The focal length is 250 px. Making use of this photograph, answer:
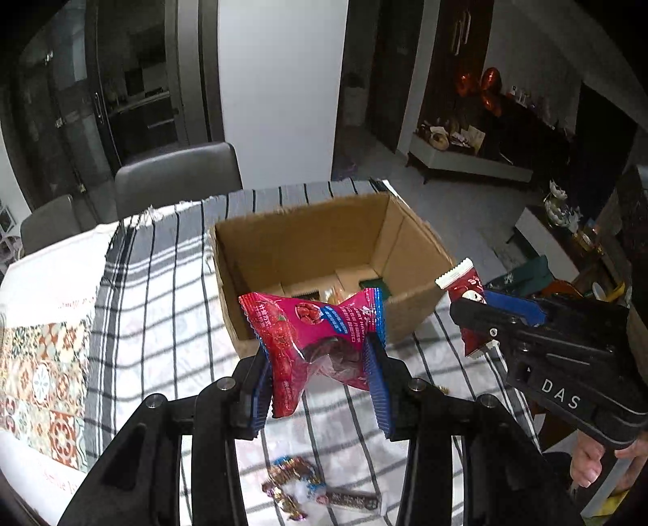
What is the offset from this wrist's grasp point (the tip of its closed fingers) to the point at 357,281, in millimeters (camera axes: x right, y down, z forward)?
(59, -26, 264)

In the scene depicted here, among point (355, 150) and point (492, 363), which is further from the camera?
point (355, 150)

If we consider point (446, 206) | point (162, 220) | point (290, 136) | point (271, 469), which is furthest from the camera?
point (446, 206)

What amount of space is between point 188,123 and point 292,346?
5.085 feet

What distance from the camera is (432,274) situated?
27.9 centimetres

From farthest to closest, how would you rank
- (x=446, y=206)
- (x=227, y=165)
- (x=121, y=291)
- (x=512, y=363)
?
(x=446, y=206)
(x=227, y=165)
(x=121, y=291)
(x=512, y=363)

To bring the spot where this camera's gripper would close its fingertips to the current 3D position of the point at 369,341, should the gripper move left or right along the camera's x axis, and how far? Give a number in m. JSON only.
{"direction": "right", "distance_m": 0.022}

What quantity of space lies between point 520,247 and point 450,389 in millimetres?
2131

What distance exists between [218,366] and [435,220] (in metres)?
1.873

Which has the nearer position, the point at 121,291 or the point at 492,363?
the point at 492,363

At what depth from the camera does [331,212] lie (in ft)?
0.979

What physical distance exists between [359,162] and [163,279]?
2288 mm

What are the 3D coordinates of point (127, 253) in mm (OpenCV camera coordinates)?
(-417, -47, 415)

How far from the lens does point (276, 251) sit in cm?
31.5

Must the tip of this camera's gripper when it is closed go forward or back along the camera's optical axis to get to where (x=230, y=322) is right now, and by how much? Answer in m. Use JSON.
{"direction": "forward", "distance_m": 0.050}

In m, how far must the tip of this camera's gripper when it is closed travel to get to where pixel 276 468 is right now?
0.203

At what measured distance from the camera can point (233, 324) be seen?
184mm

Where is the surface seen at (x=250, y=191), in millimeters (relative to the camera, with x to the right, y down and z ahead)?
(-171, -203, 559)

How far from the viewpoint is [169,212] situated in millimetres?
499

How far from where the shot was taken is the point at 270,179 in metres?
1.352

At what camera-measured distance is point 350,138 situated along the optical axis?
271.2 centimetres

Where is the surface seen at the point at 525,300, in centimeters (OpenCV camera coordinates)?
(13.4, 1.7, 12.2)

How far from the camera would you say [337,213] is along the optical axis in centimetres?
30.1

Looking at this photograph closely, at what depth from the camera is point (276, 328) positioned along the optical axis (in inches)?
4.03

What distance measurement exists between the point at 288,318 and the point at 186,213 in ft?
1.705

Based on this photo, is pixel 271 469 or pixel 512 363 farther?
pixel 271 469

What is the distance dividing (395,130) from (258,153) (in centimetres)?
194.0
